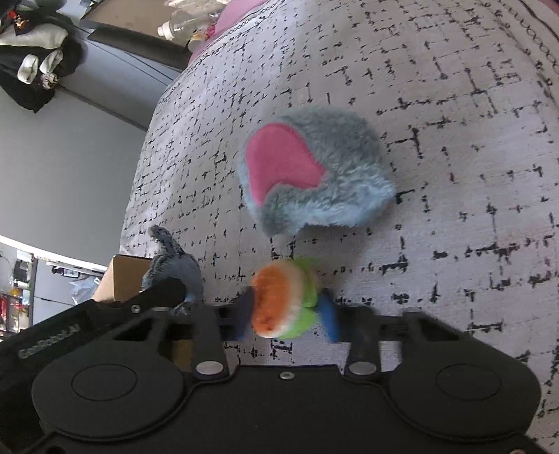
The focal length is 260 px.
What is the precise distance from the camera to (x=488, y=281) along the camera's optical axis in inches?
4.27

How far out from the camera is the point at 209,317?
0.275 feet

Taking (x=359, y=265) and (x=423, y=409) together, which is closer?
(x=423, y=409)

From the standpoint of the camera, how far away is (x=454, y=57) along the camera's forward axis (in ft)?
0.45

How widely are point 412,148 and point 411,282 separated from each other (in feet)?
0.28

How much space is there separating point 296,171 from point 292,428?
10.1 cm

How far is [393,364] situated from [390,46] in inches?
9.55

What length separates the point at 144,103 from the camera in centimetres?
125.9

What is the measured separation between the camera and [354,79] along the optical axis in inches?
7.52

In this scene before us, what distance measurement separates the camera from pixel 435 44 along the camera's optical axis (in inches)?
5.87

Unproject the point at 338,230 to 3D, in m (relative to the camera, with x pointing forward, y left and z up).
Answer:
(0.174, -0.035, 0.000)

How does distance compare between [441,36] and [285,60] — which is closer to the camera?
[441,36]

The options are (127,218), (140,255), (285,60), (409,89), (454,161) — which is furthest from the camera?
(127,218)

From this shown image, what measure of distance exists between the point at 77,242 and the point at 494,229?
155.6cm

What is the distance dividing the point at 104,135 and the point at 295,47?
153.9 centimetres

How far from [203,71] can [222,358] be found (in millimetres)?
538

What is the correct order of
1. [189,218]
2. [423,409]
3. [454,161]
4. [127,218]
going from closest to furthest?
[423,409], [454,161], [189,218], [127,218]

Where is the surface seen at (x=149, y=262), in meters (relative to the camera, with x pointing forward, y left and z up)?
(0.227, 0.133, -0.031)

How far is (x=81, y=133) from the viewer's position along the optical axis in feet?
3.63

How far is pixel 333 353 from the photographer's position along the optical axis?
152 millimetres

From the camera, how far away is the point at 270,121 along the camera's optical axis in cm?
12.9

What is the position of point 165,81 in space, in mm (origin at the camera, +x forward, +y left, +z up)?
(1122, 652, 797)

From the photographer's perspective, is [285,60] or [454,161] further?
[285,60]
